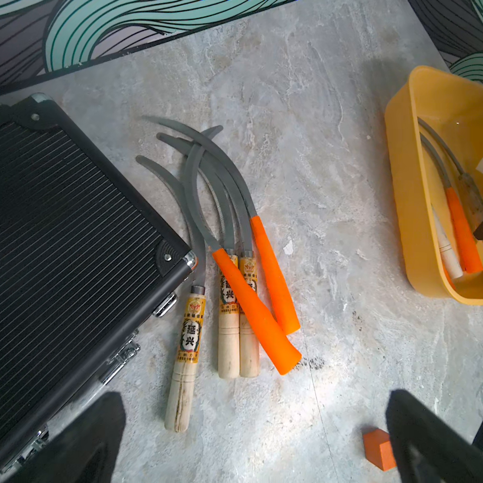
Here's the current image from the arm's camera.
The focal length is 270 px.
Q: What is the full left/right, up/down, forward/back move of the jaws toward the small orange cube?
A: Right: 15.2 cm, down: 27.4 cm, forward: 12.6 cm
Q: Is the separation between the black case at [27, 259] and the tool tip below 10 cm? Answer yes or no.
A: No
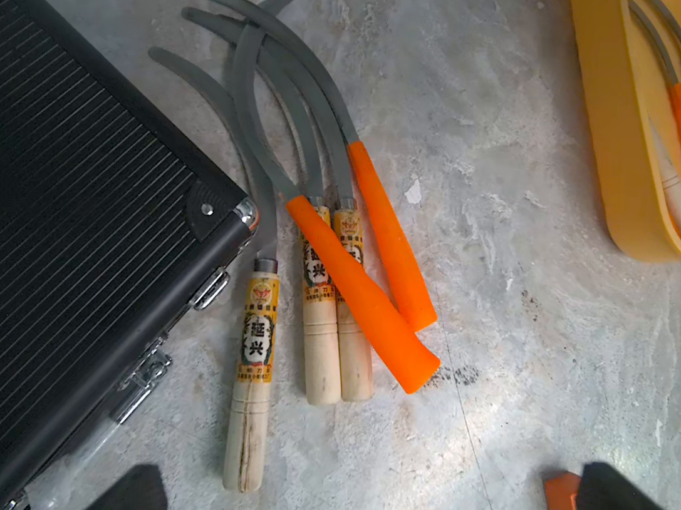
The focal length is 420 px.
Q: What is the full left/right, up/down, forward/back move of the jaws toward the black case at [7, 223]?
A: Left: 17.6 cm, up: 0.2 cm, forward: 12.5 cm
